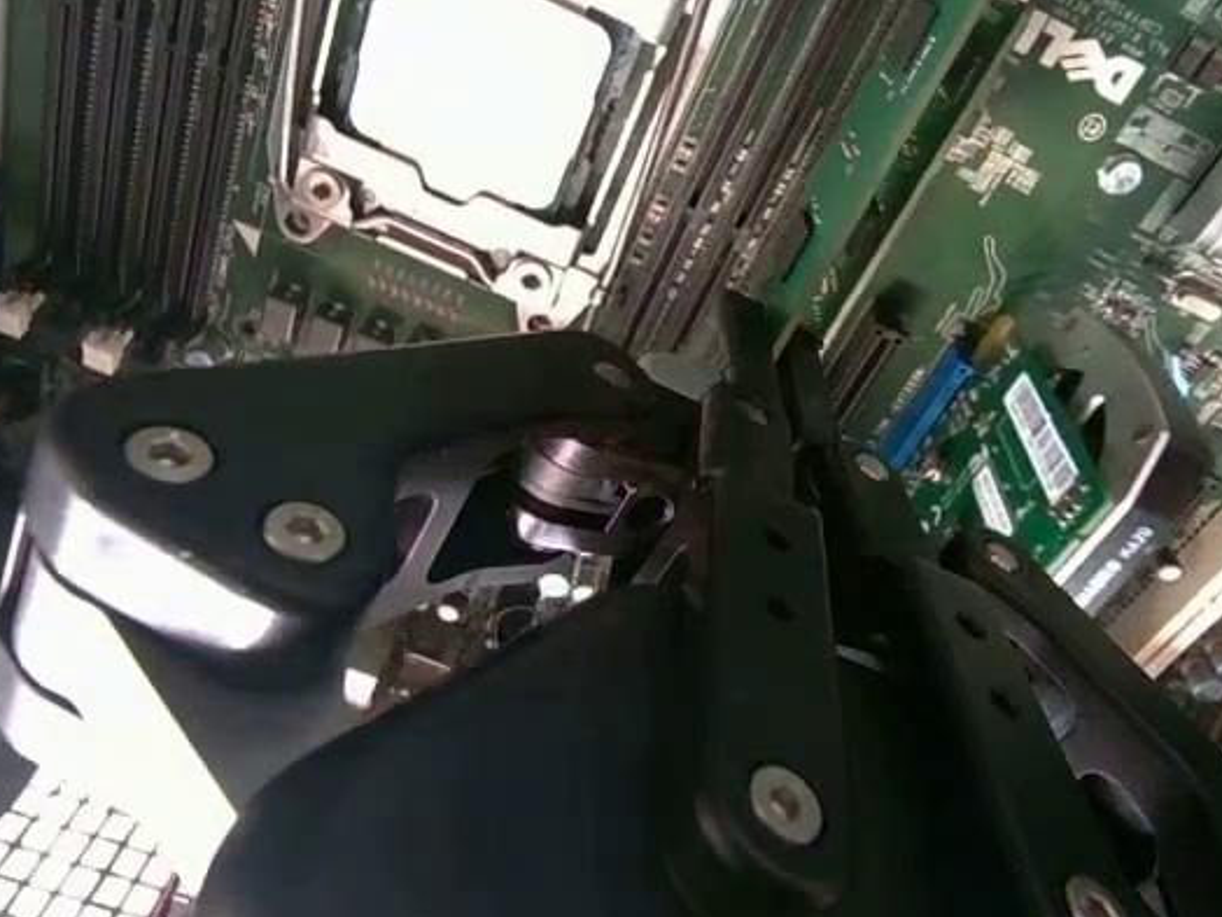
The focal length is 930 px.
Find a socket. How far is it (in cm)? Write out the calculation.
Position in the image: (472, 68)
Edge pixels: (284, 65), (686, 101)
Size in the image = √((686 - 284)² + (101 - 65)²) = 404 px
Actual size ≈ 7.8 cm
Distance = focal length × actual size / size in the image = 930 × 7.8 / 404 = 18.0 cm
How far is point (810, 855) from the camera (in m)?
0.06
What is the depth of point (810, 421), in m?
0.14
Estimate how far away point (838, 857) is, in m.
0.06
